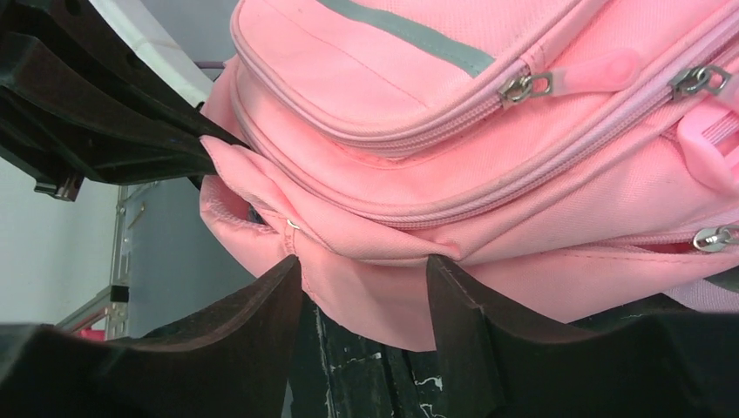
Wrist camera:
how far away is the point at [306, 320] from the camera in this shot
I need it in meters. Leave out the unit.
0.400
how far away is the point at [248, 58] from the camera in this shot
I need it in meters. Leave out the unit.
0.221
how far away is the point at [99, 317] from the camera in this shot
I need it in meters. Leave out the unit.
0.702
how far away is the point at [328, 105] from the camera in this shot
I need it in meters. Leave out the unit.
0.166
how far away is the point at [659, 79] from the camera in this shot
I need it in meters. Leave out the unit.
0.111
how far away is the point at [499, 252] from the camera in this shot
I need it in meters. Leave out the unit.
0.139
